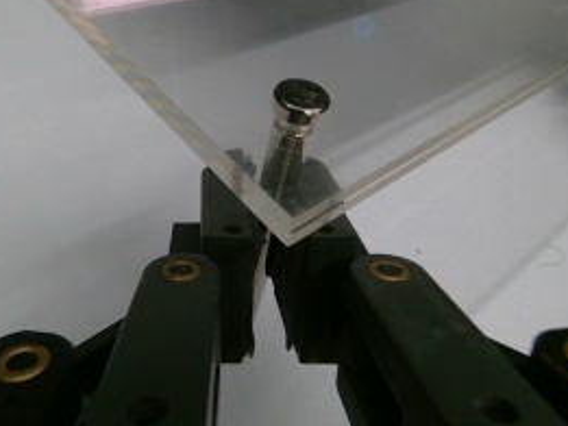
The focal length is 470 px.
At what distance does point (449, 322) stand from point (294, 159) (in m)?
0.04

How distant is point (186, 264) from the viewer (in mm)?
74

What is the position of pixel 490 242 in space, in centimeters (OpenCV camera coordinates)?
(7.0, 1.0, 17.2)

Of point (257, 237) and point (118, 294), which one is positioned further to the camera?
point (118, 294)

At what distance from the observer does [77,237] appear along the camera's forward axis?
0.12 meters

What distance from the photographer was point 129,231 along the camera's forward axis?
0.12 meters

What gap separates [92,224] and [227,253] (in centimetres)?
5.9

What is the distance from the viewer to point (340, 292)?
81 mm

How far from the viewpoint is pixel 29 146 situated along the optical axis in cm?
12.6

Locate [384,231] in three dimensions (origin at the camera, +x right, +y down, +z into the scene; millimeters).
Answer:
(31, 6, 157)

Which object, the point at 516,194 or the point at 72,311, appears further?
the point at 516,194

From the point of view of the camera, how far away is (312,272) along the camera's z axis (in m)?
0.08

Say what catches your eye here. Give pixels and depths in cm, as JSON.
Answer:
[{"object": "metal corner pin", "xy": [301, 103], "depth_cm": 8.6}]

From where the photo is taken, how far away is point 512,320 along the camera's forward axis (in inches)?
6.18

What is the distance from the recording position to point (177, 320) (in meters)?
0.06

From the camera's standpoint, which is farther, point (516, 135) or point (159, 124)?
point (516, 135)

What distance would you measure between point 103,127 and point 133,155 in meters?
0.01
